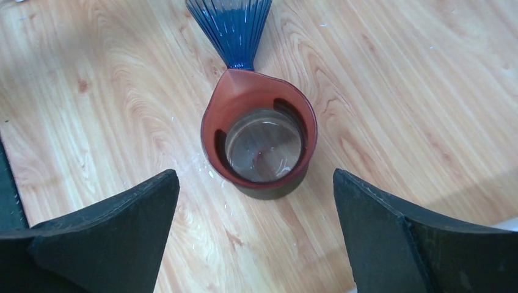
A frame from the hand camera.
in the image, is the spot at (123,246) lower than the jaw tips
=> Yes.
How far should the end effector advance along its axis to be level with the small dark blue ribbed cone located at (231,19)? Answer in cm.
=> Along the gripper's pointing direction, the small dark blue ribbed cone located at (231,19) lies ahead of the fingertips by 19.1 centimeters.
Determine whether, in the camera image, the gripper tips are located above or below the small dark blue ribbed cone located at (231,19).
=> In the camera image, the gripper tips are below the small dark blue ribbed cone located at (231,19).
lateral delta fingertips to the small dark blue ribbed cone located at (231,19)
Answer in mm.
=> The off-center distance of the small dark blue ribbed cone located at (231,19) from the gripper centerline is 21 millimeters to the left.
